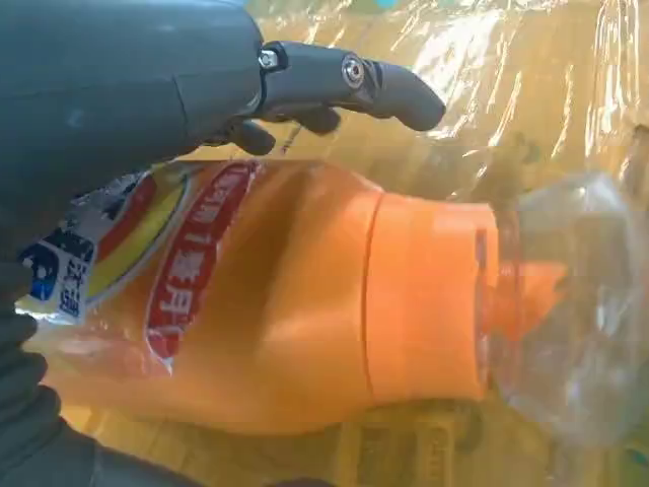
### What is the direct line distance between the spot at pixel [393, 145] and the spot at pixel [306, 455], in centimetres?
~12.6 cm

### what's the real distance the spot at pixel [421, 33] to the spot at pixel [642, 80]
Measure in centimetres.
~10.9 cm

### how far the spot at pixel [417, 19] from the spot at pixel [384, 468]
Measure in centimetres.
~22.7 cm

### Tell me which of the spot at pixel [642, 80] and the spot at pixel [384, 468] sits nearer to the lens.
the spot at pixel [384, 468]

### Could you estimate how far the spot at pixel [417, 19] is from the camera, in centimetres?
~24.2 cm

### So how far away from us is the spot at pixel [306, 455] in this picture, in centimetres?
~12.5 cm

